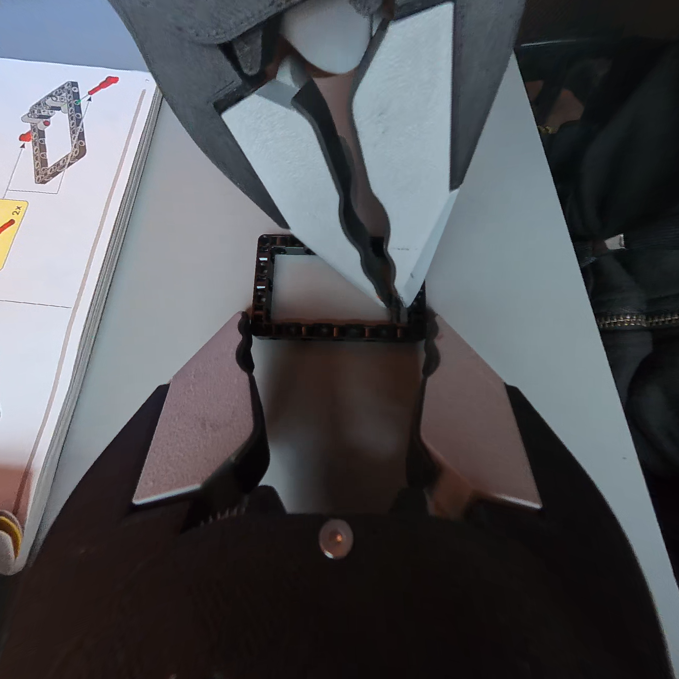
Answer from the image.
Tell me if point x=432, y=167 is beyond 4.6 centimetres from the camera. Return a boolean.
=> true
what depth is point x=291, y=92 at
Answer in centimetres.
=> roughly 8.3 centimetres
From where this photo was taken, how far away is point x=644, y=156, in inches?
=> roughly 6.5 inches
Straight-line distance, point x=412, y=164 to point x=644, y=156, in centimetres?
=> roughly 18.2 centimetres
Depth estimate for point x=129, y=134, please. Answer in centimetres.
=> roughly 16.7 centimetres
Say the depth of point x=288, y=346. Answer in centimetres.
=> roughly 14.8 centimetres
